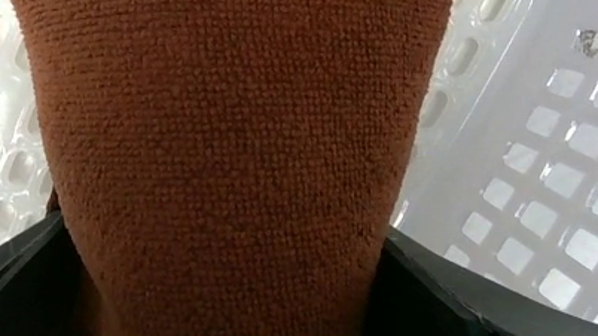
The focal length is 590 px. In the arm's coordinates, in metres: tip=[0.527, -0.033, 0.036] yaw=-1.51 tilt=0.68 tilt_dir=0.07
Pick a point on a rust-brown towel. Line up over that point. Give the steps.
Rust-brown towel: pixel (232, 2)
Going straight down, the gripper lands at: (211, 222)
Gap right in the picture ≈ 0.004 m
Gap up in the picture ≈ 0.051 m
Picture right, in the arm's axes = (cos(yaw), sin(yaw)) = (cos(-1.51), sin(-1.51)) = (0.061, -0.998)
Picture up, in the arm's axes = (-sin(yaw), cos(yaw)) = (0.998, 0.061)
Move = gap right × picture right + gap up × picture up = 0.004 × (0.061, -0.998) + 0.051 × (0.998, 0.061) = (0.051, -0.001) m
New position = tip + move = (0.527, -0.033) + (0.051, -0.001) = (0.578, -0.034) m
Distance to move = √(0.051² + (-0.001)²) = 0.051 m
Lined up to begin with (within 0.02 m)? 0.051 ≥ 0.02, so no
